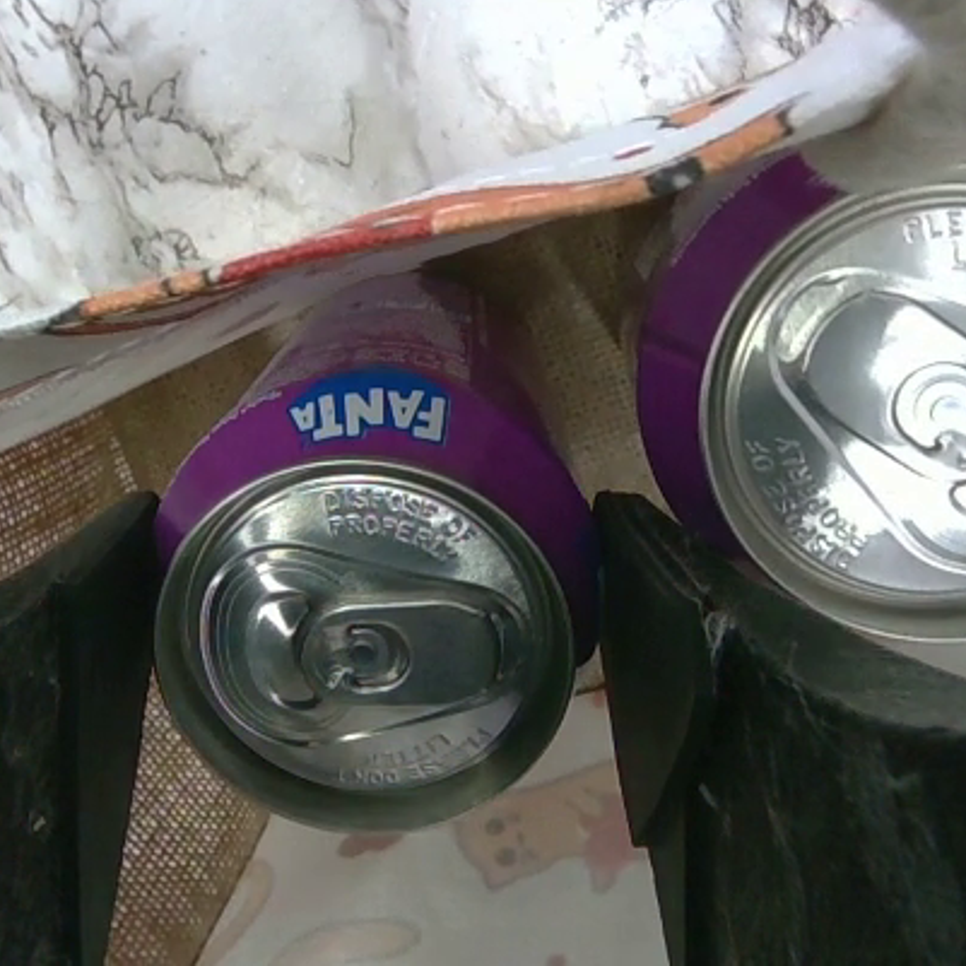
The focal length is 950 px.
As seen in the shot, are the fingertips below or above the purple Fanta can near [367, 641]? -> above
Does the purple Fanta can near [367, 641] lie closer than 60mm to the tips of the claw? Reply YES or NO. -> YES
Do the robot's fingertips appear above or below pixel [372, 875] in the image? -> above
